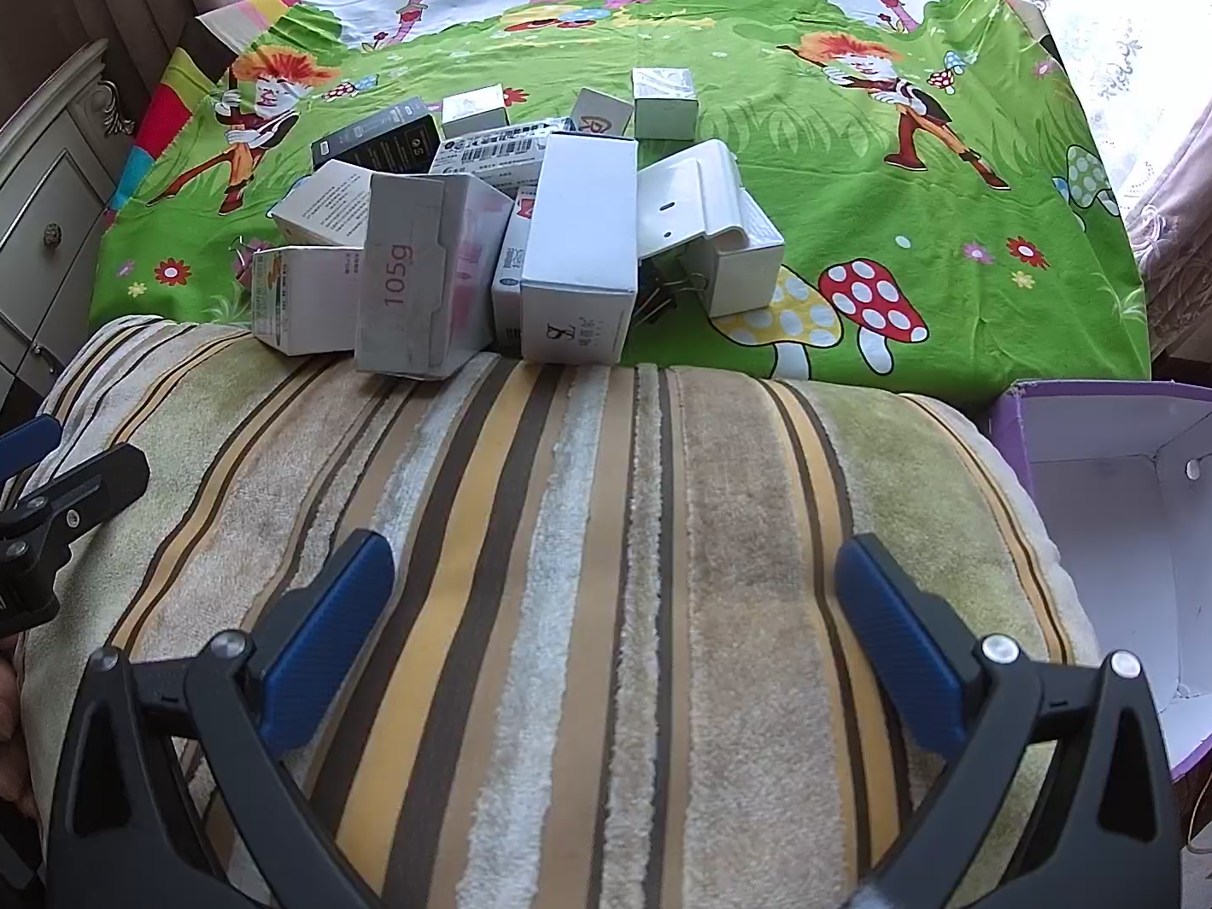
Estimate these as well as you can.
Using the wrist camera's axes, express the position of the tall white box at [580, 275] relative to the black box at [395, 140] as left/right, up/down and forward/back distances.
Right 12.9 centimeters, down 12.1 centimeters and back 13.3 centimeters

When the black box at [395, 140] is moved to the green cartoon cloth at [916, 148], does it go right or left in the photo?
Right

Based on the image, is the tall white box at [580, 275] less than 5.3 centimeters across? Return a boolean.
True

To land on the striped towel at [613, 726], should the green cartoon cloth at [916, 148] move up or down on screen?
Down

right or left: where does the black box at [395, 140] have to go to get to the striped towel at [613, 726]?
Right

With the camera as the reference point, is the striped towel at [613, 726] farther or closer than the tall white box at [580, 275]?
Closer

